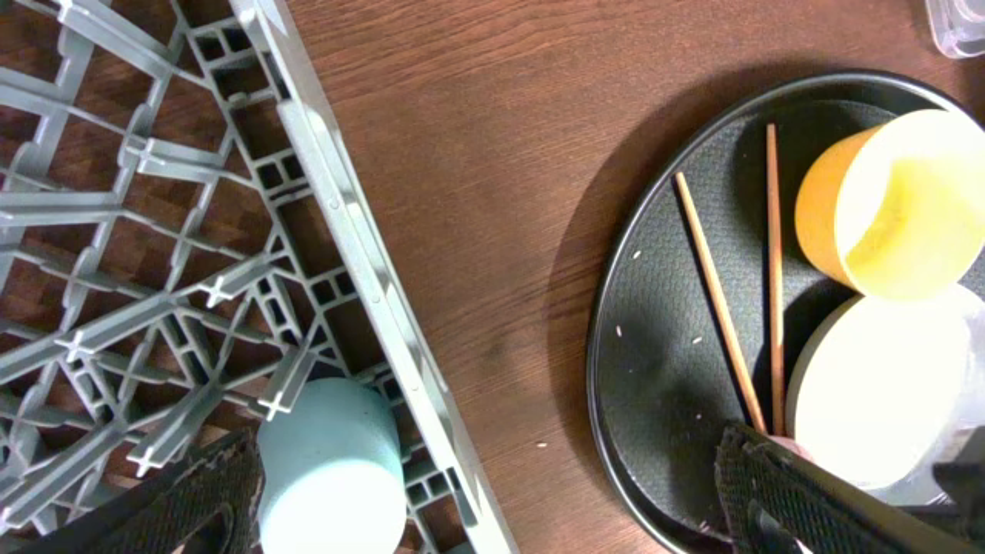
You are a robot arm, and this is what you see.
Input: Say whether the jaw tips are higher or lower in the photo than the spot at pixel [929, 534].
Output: higher
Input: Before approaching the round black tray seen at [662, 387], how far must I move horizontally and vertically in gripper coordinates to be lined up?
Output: right: 116 millimetres; down: 146 millimetres
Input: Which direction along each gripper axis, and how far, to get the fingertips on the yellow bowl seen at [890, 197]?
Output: right: 280 millimetres; down: 31 millimetres; forward: 270 millimetres
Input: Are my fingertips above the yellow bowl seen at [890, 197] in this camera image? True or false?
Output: false
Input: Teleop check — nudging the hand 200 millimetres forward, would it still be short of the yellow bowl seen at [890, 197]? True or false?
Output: true
